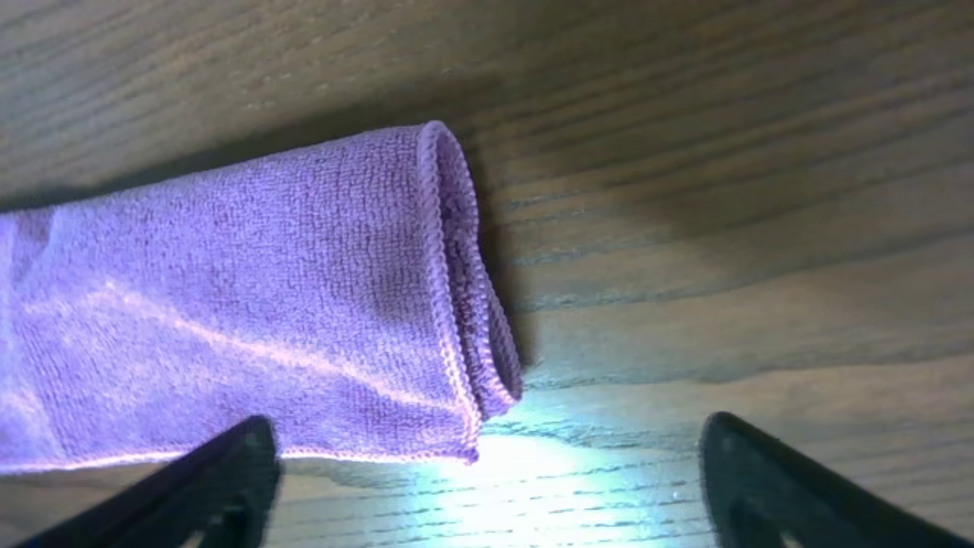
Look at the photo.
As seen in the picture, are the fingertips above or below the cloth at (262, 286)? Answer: below
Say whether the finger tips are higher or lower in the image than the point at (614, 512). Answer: higher
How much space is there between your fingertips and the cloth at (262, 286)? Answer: 85 millimeters
